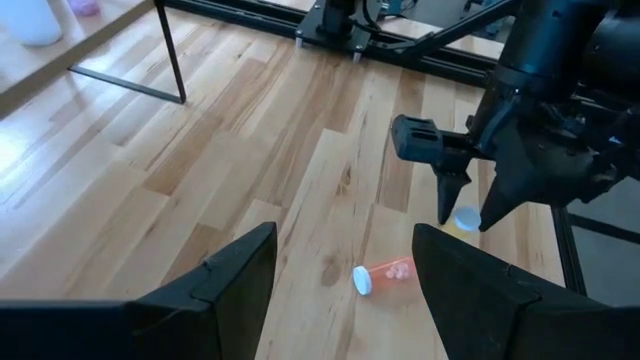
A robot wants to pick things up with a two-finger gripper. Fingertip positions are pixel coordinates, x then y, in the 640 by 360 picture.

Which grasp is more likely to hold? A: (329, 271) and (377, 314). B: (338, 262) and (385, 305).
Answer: B

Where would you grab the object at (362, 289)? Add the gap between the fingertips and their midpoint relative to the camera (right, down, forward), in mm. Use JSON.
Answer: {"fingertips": [[346, 286], [376, 279]], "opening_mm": 32, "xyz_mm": [39, 100, 324]}

